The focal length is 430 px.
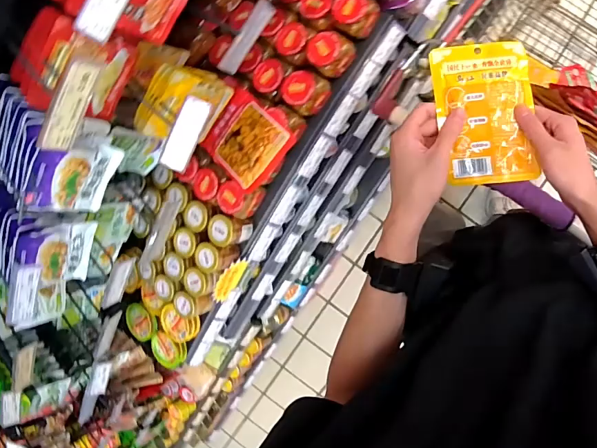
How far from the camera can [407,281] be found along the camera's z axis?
0.468 m

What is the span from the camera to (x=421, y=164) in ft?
1.452

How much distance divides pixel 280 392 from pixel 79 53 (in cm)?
182.5

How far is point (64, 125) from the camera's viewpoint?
1.249 ft

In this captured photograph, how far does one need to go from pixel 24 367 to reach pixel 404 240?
55.6 cm

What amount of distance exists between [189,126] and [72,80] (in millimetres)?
208

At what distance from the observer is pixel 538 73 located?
2.928ft

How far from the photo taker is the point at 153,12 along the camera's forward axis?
483 mm

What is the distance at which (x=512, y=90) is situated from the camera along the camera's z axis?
415mm

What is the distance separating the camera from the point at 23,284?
17.79 inches

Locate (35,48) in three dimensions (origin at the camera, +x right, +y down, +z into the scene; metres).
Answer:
(-0.333, -0.205, 0.421)

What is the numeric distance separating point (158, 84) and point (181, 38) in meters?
0.250

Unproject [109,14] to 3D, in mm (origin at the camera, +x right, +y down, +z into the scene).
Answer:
(-179, -183, 327)

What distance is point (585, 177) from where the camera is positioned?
37.8 cm

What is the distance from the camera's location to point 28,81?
16.87 inches

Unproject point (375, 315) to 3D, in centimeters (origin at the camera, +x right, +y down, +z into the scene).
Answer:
(8.5, 10.4, 47.2)
